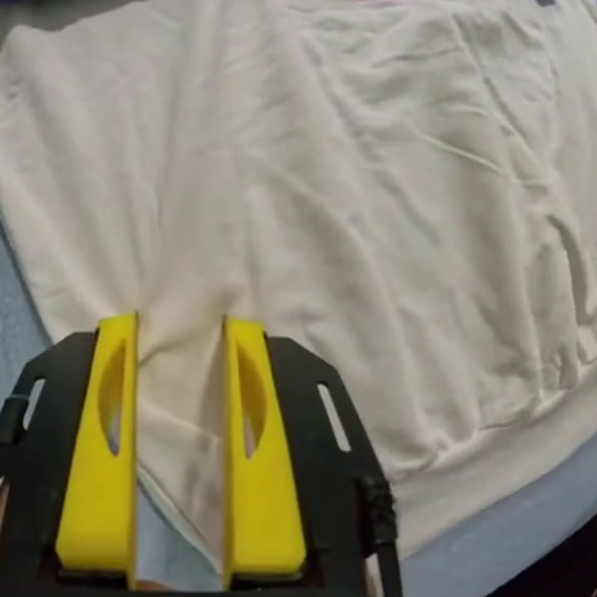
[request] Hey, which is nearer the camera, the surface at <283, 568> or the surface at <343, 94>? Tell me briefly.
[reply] Going with the surface at <283, 568>.
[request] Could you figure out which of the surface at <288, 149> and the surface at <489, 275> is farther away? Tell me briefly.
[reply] It's the surface at <489, 275>.
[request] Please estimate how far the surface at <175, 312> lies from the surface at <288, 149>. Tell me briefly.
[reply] It comes to 9.6 cm.
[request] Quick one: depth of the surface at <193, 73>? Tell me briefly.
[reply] About 17.3 cm from the camera.
